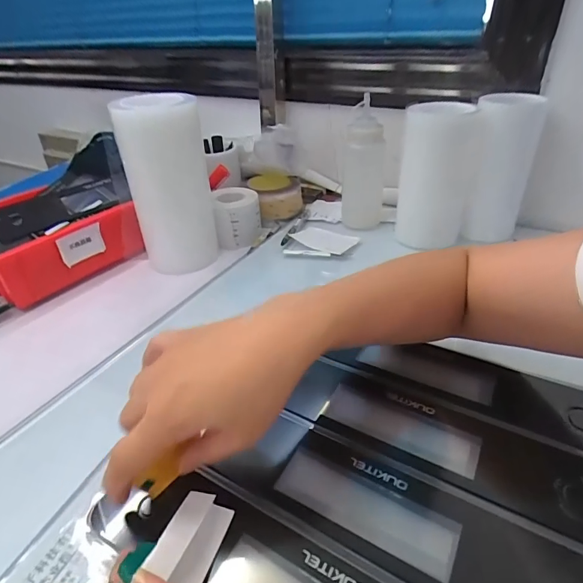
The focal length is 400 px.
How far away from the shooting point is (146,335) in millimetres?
467

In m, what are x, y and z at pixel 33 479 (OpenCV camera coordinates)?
(-0.223, 0.162, 0.346)

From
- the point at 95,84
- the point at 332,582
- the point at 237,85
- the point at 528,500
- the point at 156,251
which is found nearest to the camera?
the point at 332,582

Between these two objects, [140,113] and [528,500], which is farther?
[140,113]

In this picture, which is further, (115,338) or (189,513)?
(115,338)

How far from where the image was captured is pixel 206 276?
62.0cm

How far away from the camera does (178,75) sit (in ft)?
3.02

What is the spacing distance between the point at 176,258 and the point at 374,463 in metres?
0.46

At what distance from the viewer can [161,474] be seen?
0.913 ft

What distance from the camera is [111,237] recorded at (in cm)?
62.0

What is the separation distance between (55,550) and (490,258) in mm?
396

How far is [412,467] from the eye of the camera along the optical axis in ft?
0.95

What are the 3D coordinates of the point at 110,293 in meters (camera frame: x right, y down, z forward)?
(-0.262, 0.003, 0.580)

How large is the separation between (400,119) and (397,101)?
0.06 meters

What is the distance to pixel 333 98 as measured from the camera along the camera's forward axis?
29.18 inches

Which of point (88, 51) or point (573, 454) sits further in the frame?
point (88, 51)

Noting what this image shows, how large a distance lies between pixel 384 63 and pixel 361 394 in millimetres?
551

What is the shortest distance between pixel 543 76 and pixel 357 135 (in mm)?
254

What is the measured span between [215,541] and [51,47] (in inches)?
60.79

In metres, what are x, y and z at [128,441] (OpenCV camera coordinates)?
(-0.094, 0.087, 0.232)

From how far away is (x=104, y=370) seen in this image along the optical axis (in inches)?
16.76

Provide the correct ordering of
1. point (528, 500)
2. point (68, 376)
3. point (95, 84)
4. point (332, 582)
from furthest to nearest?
point (95, 84), point (68, 376), point (528, 500), point (332, 582)

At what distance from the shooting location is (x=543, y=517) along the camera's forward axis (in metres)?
0.26
